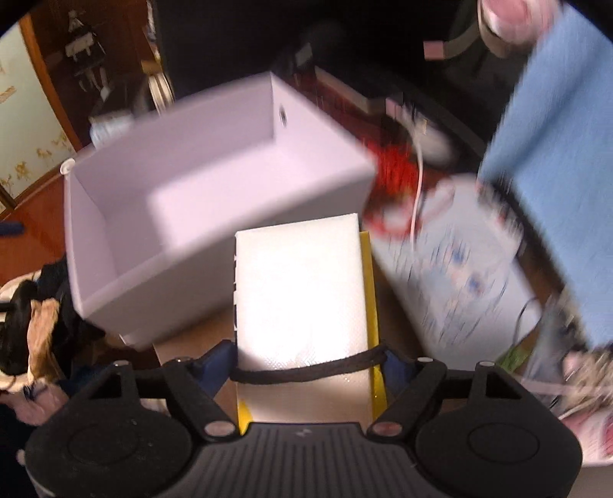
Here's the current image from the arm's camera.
Q: Please report the distance between the lens and pixel (x=230, y=59).
A: 12.6 inches
Q: Less than 6 inches between the lens and pixel (x=232, y=61)?
A: Nope
Q: Calculate the distance from pixel (x=377, y=368) to pixel (x=526, y=241).
A: 16.6 inches
